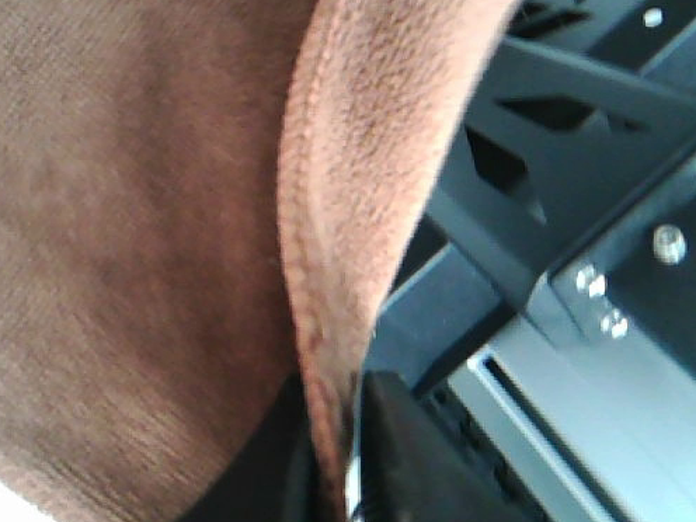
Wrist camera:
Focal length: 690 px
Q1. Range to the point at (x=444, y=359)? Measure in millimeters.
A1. I'd estimate 342 mm.

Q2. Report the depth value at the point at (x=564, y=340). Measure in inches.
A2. Close to 9.7 in.

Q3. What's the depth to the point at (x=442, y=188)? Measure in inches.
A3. I'd estimate 11.0 in.

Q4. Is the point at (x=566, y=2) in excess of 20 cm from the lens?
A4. yep

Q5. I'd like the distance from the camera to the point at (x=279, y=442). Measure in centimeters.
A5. It's roughly 9.2 cm from the lens.

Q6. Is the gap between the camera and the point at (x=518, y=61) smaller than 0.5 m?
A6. yep

